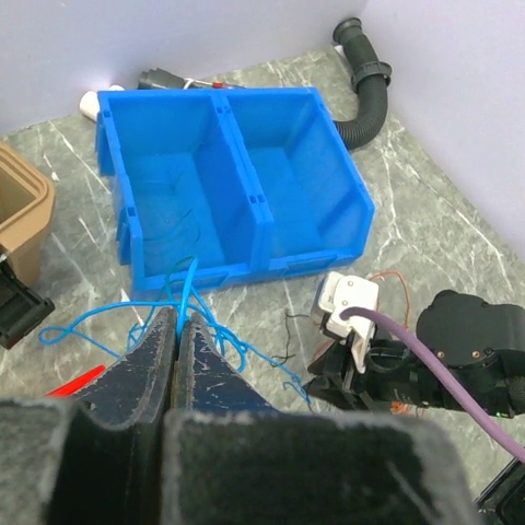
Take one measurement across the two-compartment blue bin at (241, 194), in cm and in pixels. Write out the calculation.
Actual span ≈ 25.0 cm
Edge pixels: (225, 90), (246, 282)
Span in pixels = √((246 - 225)² + (282 - 90)²) = 193 px
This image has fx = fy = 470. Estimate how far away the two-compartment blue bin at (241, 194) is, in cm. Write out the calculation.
Depth = focal length × actual span / span in pixels = 470 × 25.0 / 193 = 60.9 cm
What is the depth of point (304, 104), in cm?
66.3
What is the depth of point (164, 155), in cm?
67.8
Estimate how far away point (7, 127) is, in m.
0.634
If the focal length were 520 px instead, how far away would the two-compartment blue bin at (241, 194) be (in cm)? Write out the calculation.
Depth = focal length × actual span / span in pixels = 520 × 25.0 / 193 = 67.4 cm
